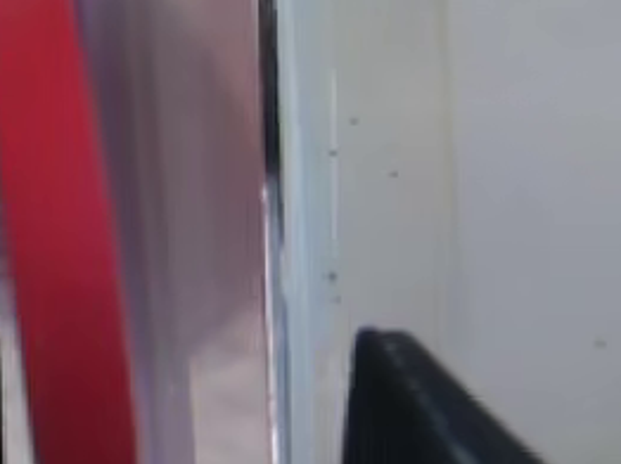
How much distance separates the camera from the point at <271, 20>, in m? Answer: Roughly 0.163m.
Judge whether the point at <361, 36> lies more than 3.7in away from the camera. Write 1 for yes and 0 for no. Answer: 1
